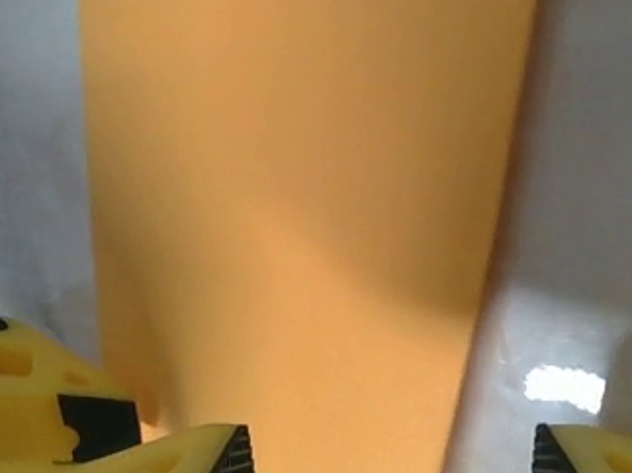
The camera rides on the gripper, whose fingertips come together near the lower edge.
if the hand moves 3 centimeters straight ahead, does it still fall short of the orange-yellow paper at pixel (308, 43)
yes
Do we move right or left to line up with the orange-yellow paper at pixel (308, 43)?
left
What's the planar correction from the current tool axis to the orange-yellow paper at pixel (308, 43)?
left 1.2 centimeters, then up 4.0 centimeters
